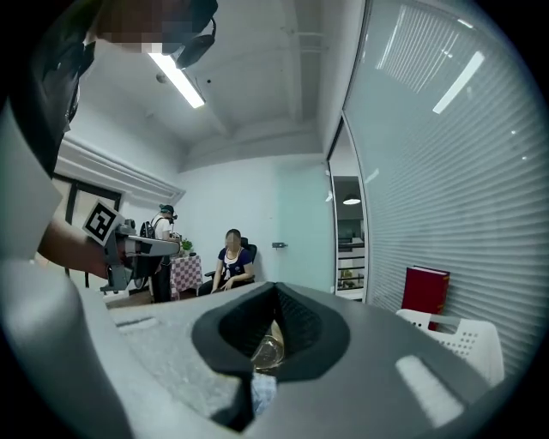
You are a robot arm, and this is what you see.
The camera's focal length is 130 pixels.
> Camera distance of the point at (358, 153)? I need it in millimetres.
926 mm
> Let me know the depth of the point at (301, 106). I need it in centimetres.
196.2 cm
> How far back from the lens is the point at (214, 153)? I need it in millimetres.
2518 mm
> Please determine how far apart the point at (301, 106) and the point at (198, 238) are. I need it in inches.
125.9 in
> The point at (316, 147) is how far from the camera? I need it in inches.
84.5 in
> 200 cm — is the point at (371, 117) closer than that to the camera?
yes
